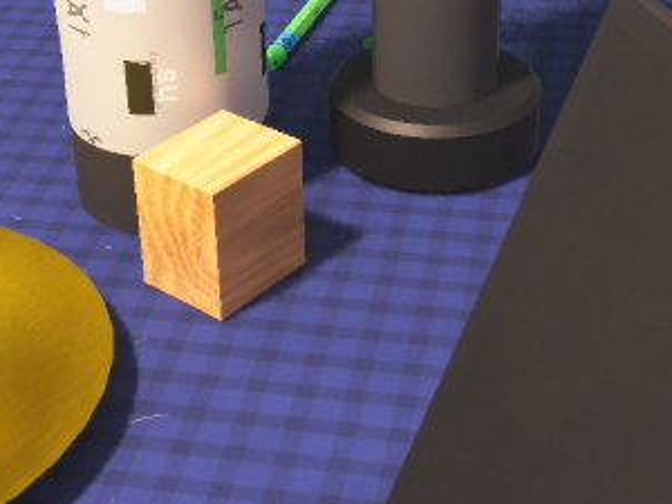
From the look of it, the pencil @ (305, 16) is 76.9 cm from the camera.
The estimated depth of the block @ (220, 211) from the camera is 52.8 cm.
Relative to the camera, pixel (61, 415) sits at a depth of 48.5 cm.
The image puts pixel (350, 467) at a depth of 48.5 cm.
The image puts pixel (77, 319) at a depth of 53.0 cm.
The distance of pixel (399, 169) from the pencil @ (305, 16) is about 17.9 cm.
